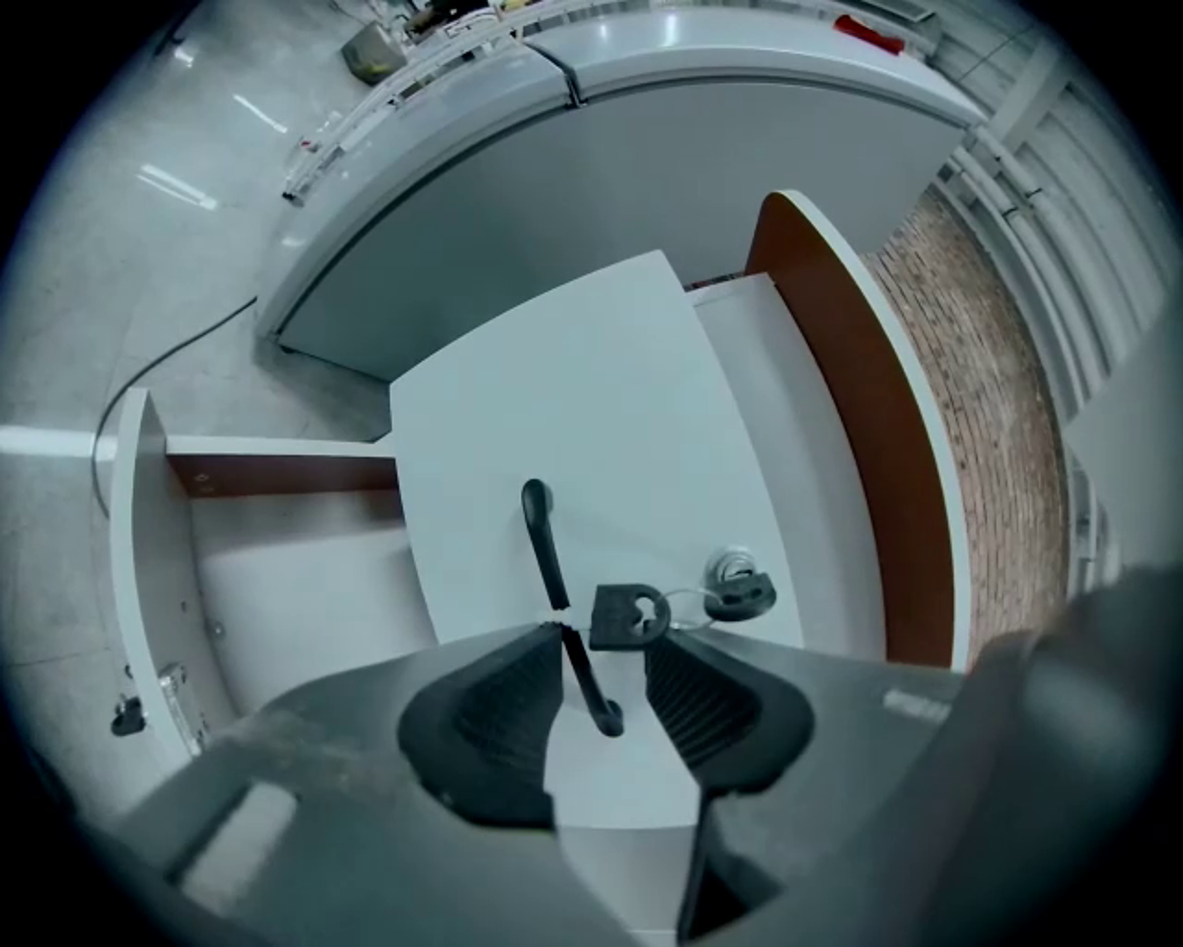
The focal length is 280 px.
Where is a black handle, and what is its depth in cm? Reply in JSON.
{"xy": [536, 494], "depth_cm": 10.4}
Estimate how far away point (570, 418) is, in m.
0.109
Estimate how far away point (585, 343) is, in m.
0.109
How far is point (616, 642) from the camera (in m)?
0.074
